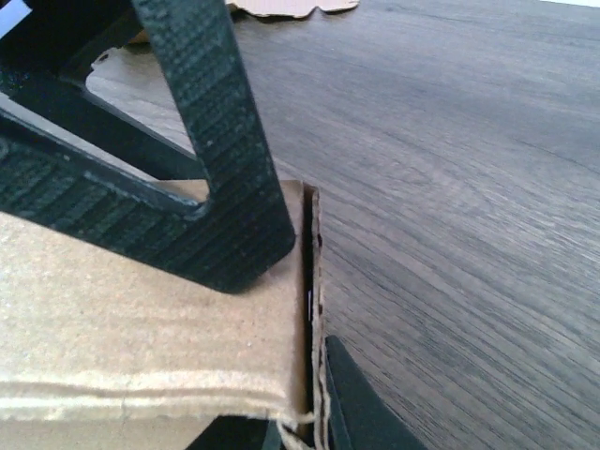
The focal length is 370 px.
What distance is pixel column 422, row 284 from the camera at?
Depth: 162 mm.
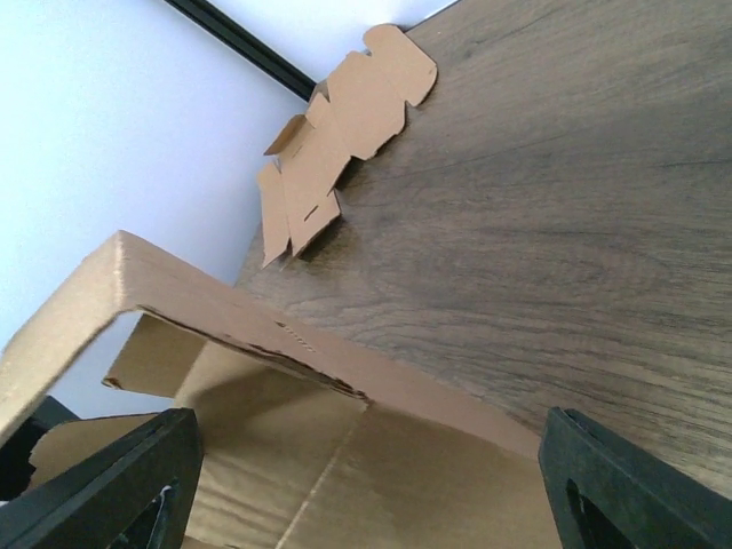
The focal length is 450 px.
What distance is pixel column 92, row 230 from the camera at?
Depth: 650 mm.
